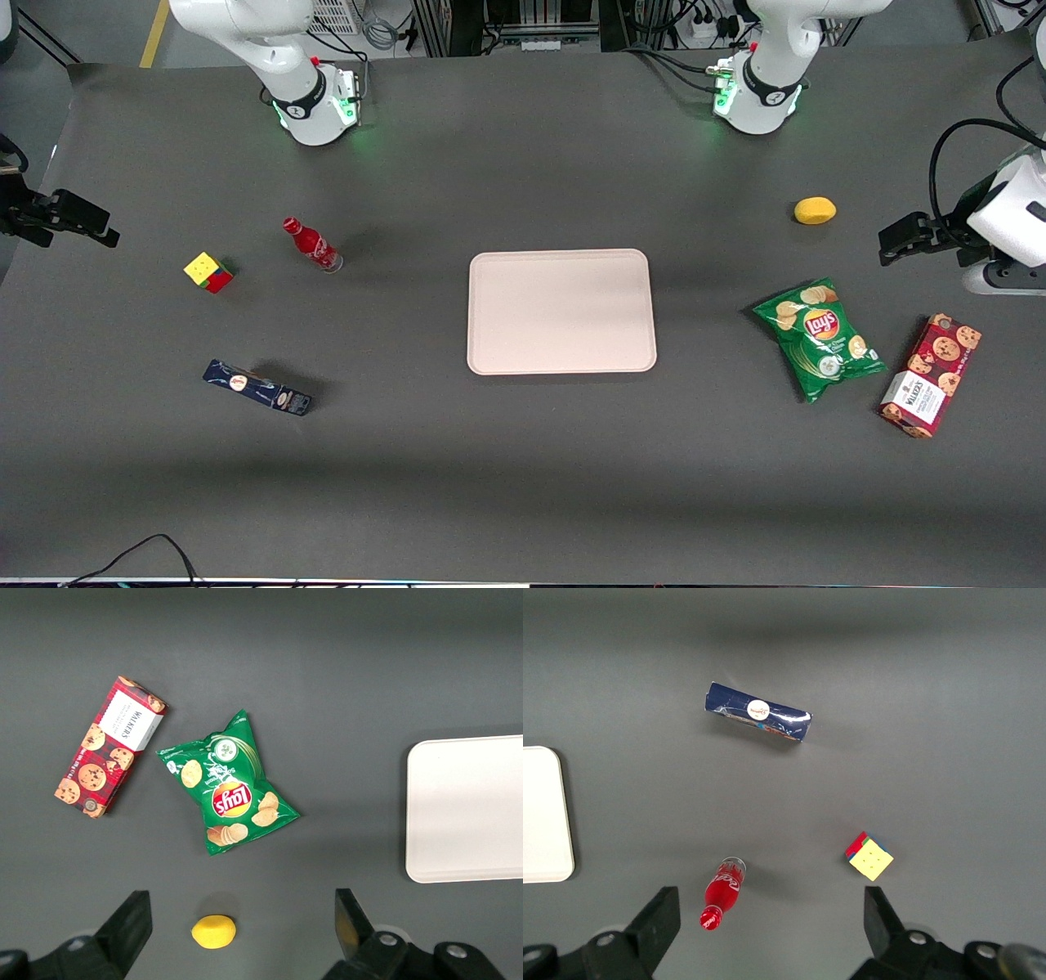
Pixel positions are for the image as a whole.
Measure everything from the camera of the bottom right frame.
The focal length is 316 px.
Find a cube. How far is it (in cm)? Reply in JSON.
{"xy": [869, 856], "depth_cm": 55.5}
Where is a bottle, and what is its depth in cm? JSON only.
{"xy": [721, 894], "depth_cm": 48.7}
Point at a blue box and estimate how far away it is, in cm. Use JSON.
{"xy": [758, 712], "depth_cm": 45.9}
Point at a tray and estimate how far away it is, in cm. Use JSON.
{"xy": [543, 817], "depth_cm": 60.8}
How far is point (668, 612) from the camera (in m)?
0.561
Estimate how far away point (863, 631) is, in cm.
56.1
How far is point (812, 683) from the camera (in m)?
0.573
